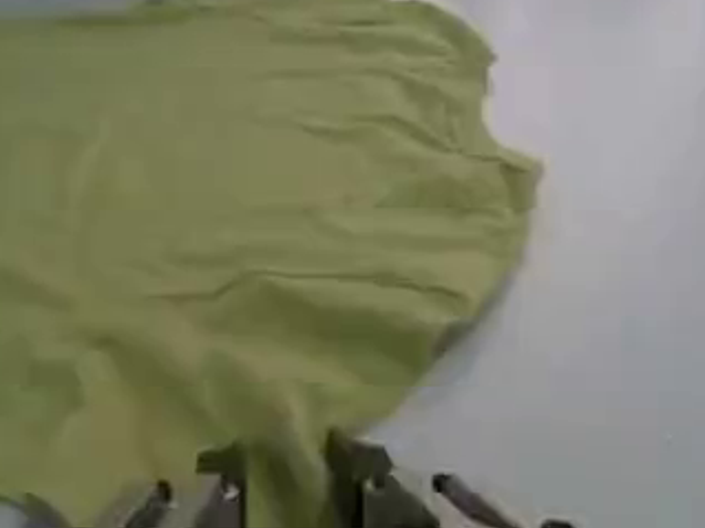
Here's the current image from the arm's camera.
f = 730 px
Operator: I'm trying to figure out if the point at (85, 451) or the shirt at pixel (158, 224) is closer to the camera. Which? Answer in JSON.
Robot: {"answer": "point at (85, 451)"}
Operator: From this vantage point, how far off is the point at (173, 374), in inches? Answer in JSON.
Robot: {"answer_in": 9.3}
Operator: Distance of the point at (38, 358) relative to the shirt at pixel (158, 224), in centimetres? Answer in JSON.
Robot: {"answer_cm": 8.8}
